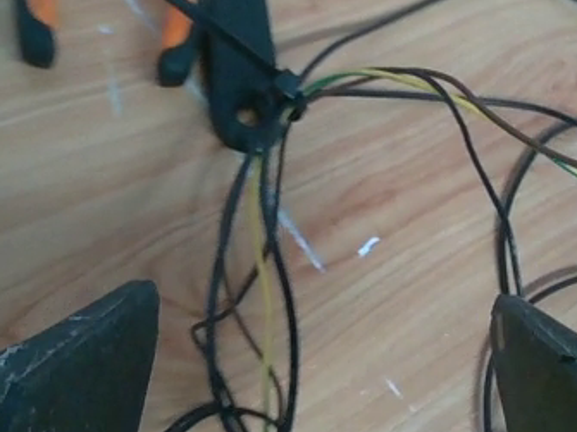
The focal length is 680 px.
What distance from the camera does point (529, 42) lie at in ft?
0.90

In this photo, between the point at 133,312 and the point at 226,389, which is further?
the point at 226,389

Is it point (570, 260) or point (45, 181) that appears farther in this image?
point (570, 260)

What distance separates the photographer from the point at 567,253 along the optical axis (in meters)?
0.25

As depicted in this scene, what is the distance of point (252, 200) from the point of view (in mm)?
216

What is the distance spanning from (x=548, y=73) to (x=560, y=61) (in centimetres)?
1.0

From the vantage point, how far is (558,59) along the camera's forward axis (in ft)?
0.91

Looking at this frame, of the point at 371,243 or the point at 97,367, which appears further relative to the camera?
the point at 371,243

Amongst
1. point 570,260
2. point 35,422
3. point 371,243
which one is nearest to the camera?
point 35,422

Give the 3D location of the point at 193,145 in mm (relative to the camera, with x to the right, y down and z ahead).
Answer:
(-30, -22, 214)

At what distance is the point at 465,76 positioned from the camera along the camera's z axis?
0.849 ft

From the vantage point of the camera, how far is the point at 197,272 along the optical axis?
203 mm

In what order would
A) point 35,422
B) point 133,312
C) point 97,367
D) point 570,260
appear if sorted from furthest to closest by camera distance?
point 570,260 → point 133,312 → point 97,367 → point 35,422

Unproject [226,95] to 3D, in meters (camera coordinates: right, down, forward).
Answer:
(-0.019, -0.038, 0.215)

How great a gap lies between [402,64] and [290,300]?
101 millimetres

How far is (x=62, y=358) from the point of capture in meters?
0.10

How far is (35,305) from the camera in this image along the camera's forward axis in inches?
7.35

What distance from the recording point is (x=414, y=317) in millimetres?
222

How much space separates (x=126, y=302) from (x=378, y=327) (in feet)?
0.34

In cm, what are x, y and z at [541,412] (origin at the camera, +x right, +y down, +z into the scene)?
(4.3, 3.3, 11.1)

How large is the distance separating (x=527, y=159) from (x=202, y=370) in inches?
5.84

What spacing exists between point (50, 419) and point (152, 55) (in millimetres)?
147

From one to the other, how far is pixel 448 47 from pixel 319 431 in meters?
0.15
